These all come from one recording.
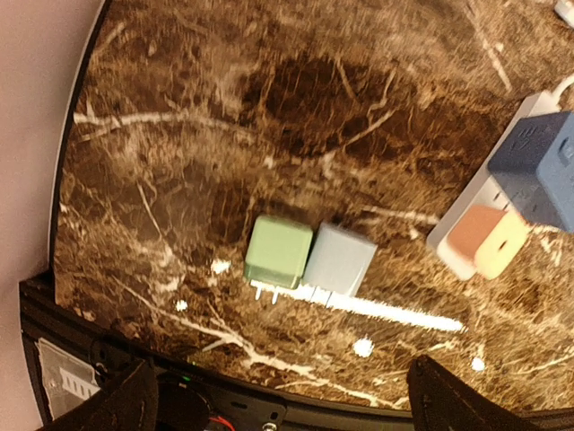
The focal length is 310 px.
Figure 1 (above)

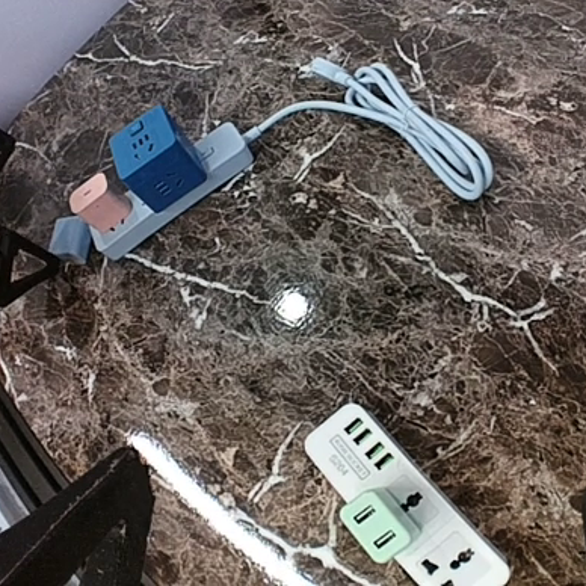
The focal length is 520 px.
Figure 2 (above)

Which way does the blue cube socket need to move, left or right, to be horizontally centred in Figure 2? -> Right.
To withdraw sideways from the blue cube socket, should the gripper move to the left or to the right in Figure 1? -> Left.
